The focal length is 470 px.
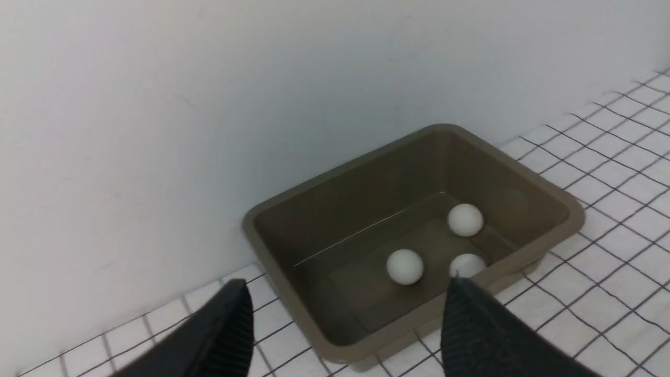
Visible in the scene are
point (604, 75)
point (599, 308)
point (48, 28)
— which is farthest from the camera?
point (604, 75)

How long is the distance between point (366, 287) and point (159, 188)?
0.814 feet

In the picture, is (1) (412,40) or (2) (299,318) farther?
(1) (412,40)

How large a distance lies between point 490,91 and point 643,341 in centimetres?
34.3

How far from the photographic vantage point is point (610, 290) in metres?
0.512

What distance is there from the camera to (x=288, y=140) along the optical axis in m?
0.516

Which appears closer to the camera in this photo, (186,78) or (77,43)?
(77,43)

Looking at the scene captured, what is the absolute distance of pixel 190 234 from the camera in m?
0.521

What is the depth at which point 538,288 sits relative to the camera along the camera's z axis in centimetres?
52.2

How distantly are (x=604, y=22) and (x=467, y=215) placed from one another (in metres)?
0.365

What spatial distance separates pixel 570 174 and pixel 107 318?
0.617 m

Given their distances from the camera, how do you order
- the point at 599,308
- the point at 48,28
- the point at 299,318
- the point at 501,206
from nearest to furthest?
the point at 48,28 → the point at 299,318 → the point at 599,308 → the point at 501,206

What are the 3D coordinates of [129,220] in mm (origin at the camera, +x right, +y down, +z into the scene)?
(-208, 26, 476)

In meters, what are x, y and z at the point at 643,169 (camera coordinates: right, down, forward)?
(0.422, -0.035, 0.653)

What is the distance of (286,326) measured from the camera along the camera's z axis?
20.15 inches

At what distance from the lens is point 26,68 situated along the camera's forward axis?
0.356m

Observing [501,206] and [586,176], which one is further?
[586,176]

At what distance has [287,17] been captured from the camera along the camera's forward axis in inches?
17.09

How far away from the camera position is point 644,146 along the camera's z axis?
69.2 centimetres

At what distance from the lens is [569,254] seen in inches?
21.82

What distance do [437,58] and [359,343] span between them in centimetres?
34.1

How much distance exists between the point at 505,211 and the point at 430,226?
9.4 cm

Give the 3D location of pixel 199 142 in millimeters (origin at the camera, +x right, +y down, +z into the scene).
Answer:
(-135, -51, 464)
